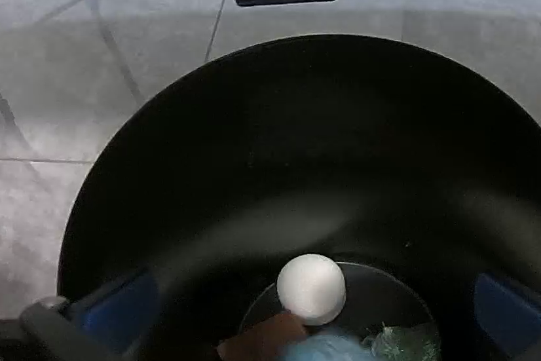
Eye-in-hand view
<question>Is the white ball narrow enough to fit in a gripper that opens to 4 centimeters? Format: JSON</question>
<answer>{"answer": false}</answer>
<question>Using the wrist camera's axes, express the position of the black bin at (327, 157) relative to the white ball at (312, 286) as left/right, up/down and forward/back distances. (Unit: cm) Use signs: + is right and up and forward. Format: JSON</question>
<answer>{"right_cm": 1.1, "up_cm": 11.1, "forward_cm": -9.9}</answer>
